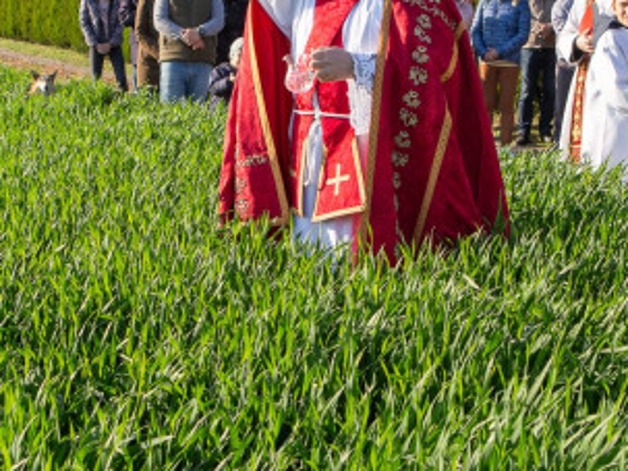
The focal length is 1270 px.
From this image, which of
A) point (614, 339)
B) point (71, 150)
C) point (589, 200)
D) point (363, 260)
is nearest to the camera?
point (614, 339)

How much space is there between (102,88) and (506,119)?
4.19 meters

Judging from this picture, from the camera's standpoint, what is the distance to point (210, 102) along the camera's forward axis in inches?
355

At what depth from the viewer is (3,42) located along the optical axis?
108 feet

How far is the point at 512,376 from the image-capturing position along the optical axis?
316 centimetres

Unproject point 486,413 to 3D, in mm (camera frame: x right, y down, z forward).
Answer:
(389, 401, 2906)

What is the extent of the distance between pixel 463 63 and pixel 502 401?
80.3 inches

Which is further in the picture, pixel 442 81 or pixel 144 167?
pixel 144 167

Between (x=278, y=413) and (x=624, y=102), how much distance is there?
15.0 feet

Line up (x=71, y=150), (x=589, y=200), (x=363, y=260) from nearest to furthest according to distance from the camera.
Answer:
(x=363, y=260) → (x=589, y=200) → (x=71, y=150)

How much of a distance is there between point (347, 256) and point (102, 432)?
1750 mm

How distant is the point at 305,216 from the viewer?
4674mm

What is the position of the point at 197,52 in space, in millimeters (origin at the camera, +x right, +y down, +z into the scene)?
(-1014, -1594, 10956)

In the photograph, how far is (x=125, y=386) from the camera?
309 centimetres

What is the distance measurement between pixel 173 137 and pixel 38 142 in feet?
2.51

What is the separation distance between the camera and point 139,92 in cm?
1033

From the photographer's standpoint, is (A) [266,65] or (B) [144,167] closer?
(A) [266,65]

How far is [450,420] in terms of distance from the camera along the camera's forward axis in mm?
2676

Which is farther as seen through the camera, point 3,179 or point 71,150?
point 71,150

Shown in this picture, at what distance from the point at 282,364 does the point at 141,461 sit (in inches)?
22.9

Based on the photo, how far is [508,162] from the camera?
6.57 m

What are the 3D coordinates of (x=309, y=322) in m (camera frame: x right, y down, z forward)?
(-0.01, 0.23, 3.34)

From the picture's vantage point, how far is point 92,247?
13.6 feet
